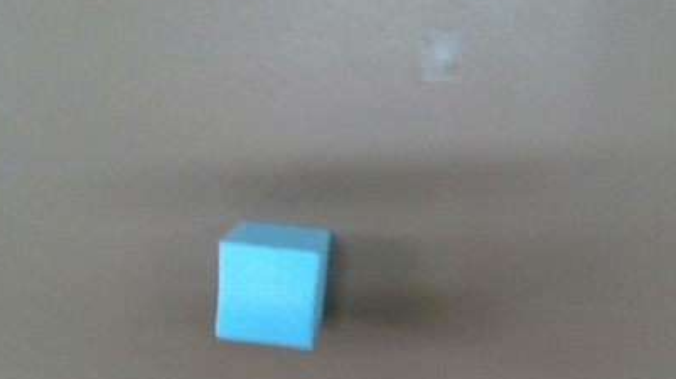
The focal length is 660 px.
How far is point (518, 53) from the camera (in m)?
0.407
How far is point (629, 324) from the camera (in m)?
0.451
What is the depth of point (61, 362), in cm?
48.5
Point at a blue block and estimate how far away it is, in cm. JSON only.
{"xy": [273, 266], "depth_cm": 39.0}
